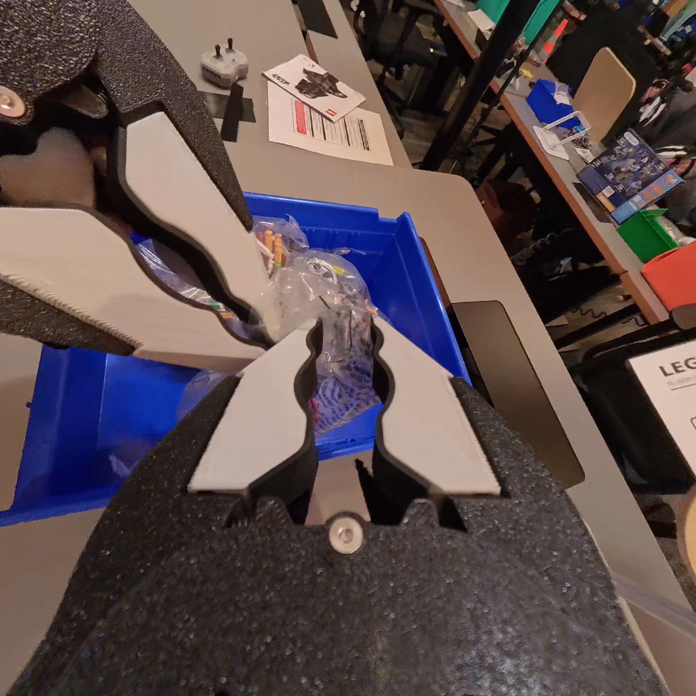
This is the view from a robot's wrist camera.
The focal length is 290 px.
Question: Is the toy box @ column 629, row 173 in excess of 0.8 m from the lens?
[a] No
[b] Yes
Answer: b

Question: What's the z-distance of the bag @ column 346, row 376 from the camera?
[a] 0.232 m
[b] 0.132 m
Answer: b

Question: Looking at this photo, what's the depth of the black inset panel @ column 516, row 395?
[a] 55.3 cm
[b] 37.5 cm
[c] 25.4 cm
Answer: b

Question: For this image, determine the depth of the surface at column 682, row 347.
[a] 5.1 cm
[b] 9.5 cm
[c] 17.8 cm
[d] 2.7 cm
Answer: c

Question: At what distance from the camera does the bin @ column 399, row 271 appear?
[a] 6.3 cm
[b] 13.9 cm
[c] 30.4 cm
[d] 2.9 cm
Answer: c

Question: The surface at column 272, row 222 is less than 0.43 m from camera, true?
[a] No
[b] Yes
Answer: b

